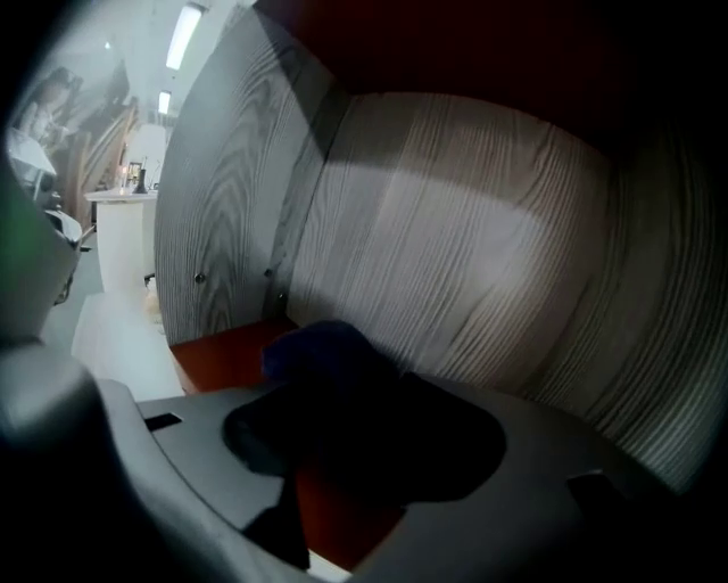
> Is the surface at column 229, row 328 located more distant from the camera compared to the surface at column 424, row 190?
yep
> If you measured from the camera, would the surface at column 333, row 295 or the surface at column 499, row 349 be closer? Reply in plain English.
Closer: the surface at column 499, row 349
> Please determine how far apart the surface at column 507, row 255 and the surface at column 499, row 349 are. Reply in plain English.
roughly 65 millimetres
> Give me the direct distance from the surface at column 213, row 198 to the surface at column 333, row 295. Reply in plain English.
Estimated: 130 millimetres.
